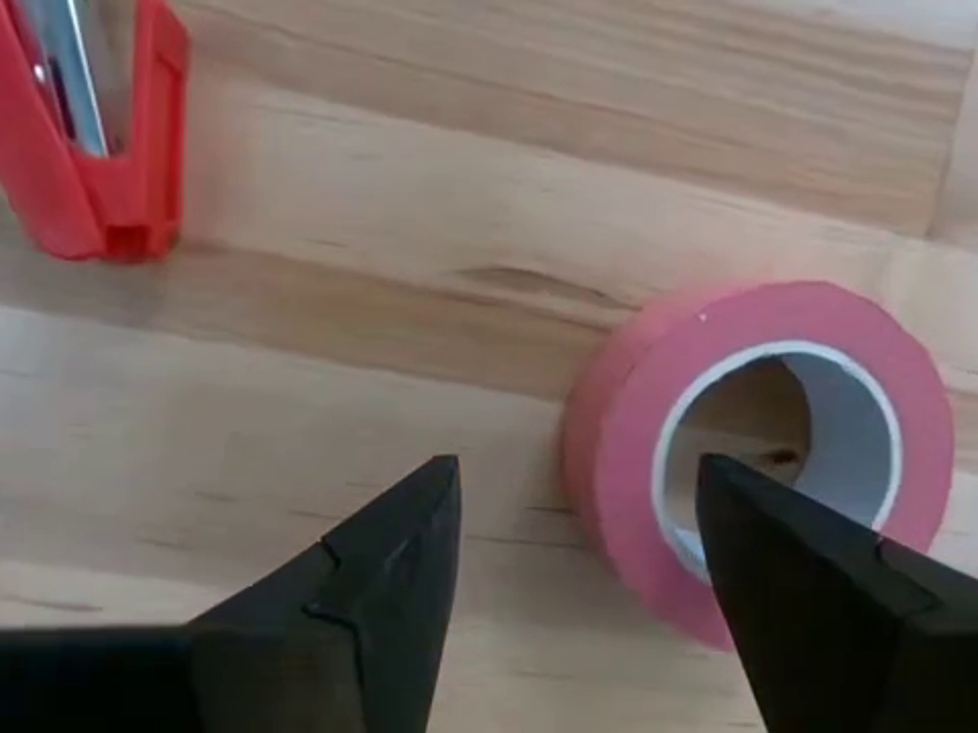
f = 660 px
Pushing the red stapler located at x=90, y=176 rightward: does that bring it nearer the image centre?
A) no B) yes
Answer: B
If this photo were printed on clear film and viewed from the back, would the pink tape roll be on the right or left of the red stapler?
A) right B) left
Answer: B
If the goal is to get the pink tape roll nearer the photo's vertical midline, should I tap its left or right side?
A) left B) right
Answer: B
